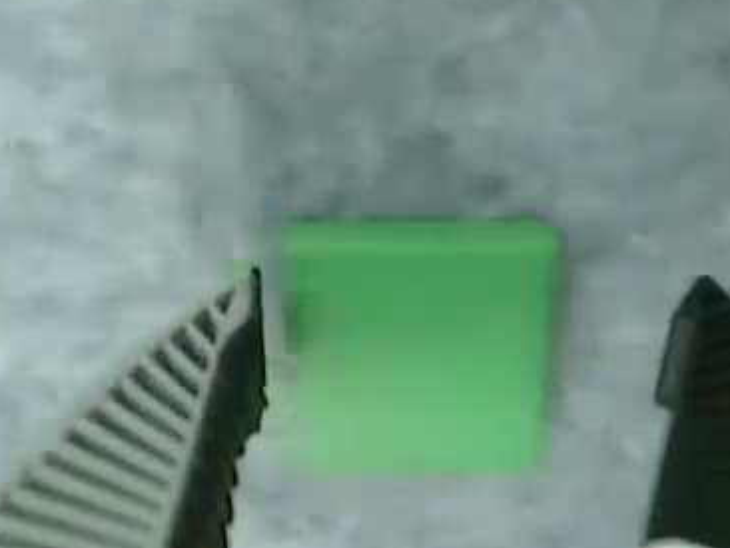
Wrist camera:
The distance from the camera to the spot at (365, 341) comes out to 11.9 cm.
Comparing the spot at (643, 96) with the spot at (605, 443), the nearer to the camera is the spot at (643, 96).
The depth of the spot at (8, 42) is 11.0 cm.
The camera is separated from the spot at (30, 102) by 11.4 cm.
